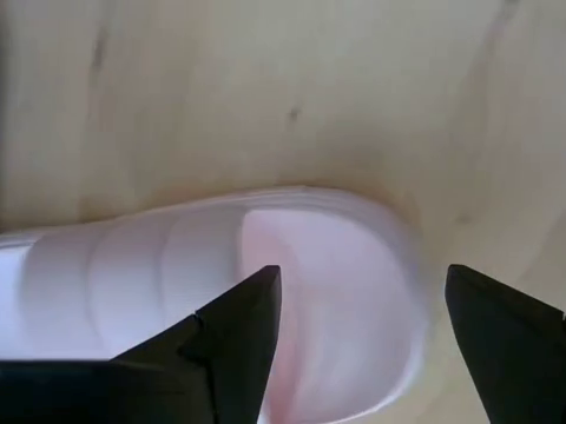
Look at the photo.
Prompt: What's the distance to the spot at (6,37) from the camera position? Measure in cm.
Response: 18.2 cm.

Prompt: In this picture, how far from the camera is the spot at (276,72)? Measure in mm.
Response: 141 mm.

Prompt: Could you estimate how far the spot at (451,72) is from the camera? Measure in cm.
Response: 11.9 cm.

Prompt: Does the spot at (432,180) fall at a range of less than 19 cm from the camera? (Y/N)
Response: Y.

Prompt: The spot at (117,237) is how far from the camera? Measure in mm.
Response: 147 mm.

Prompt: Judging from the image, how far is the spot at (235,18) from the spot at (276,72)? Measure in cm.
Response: 2.4 cm.

